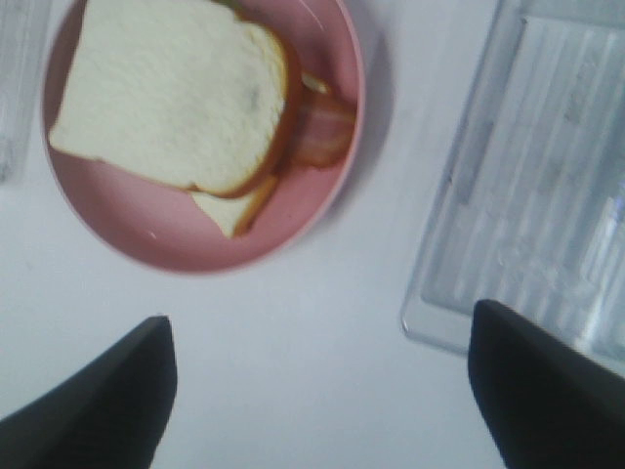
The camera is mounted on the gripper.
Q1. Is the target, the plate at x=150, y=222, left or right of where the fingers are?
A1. Left, no doubt.

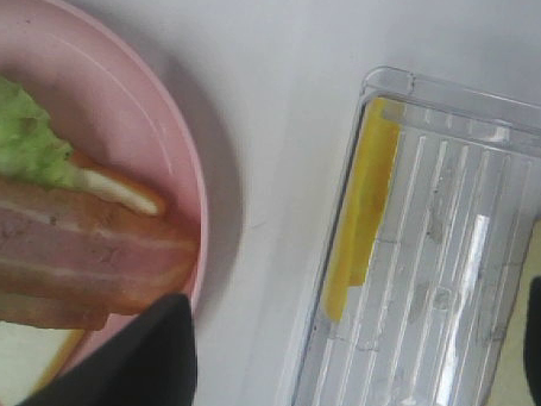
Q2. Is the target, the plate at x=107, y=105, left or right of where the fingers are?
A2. Left, no doubt.

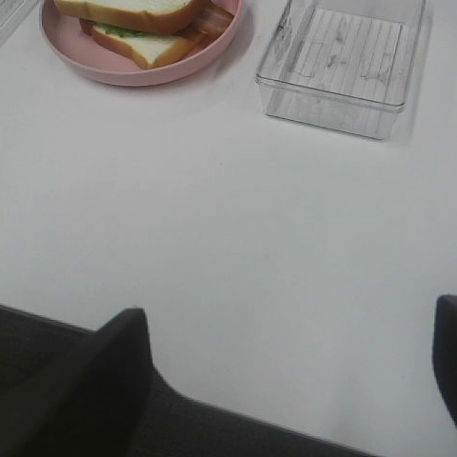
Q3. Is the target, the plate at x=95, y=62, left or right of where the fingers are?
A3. Left, no doubt.

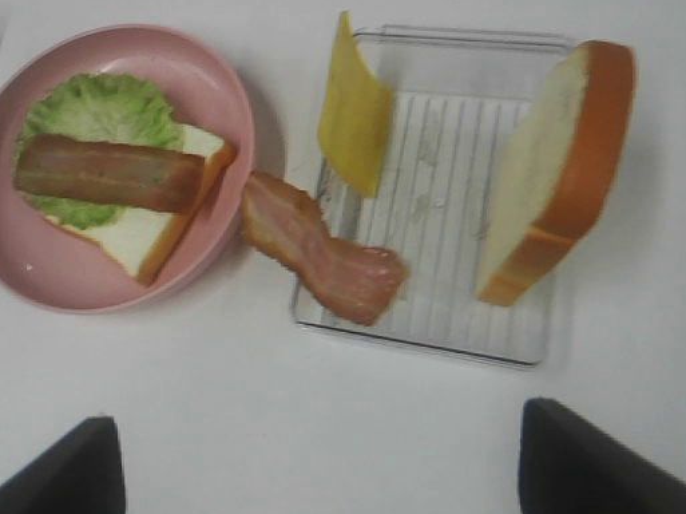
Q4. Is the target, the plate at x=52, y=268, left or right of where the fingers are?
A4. Left, no doubt.

